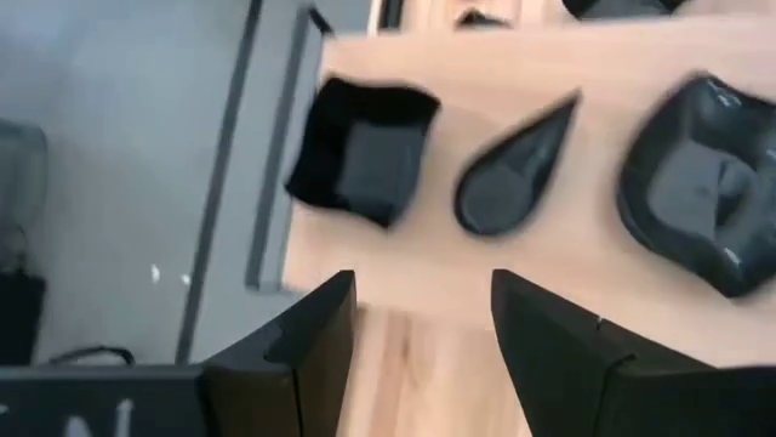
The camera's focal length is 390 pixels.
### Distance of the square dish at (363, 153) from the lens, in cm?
26.2 cm.

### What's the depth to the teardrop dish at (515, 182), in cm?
23.2 cm.

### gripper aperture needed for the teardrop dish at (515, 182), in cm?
3.7 cm.

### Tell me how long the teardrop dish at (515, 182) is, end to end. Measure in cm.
9.6 cm.

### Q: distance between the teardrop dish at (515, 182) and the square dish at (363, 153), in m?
0.099 m.

